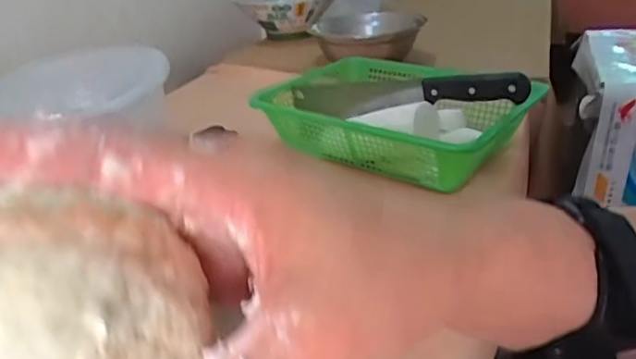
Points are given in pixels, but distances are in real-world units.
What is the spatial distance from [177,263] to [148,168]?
0.028m

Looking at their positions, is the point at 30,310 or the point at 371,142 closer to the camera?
the point at 30,310

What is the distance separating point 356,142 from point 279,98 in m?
0.132

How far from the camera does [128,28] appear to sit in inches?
45.85

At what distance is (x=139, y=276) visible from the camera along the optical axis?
13.2 cm

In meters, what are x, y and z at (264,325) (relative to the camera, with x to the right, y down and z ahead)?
(-0.013, 0.035, 0.133)

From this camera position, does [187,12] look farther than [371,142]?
Yes

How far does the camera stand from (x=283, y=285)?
13.9 centimetres

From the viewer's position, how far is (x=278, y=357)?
129 millimetres

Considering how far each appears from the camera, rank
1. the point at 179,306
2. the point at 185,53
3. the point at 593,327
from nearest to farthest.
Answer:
the point at 179,306 → the point at 593,327 → the point at 185,53

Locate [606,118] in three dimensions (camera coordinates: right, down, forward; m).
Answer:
(0.376, -0.079, 0.724)

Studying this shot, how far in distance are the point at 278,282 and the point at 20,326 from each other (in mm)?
57

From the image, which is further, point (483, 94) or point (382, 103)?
point (382, 103)

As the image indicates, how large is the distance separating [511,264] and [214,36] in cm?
124.2

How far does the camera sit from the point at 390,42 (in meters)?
0.855

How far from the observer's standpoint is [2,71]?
0.998 metres

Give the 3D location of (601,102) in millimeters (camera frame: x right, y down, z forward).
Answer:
(370, -101, 727)

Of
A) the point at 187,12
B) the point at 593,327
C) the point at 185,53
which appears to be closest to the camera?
the point at 593,327

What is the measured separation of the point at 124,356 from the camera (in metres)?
0.117

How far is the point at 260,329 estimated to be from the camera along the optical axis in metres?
0.133

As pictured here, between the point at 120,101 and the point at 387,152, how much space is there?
13.35 inches

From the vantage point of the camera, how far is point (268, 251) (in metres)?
0.139

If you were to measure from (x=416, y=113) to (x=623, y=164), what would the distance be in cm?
34.5
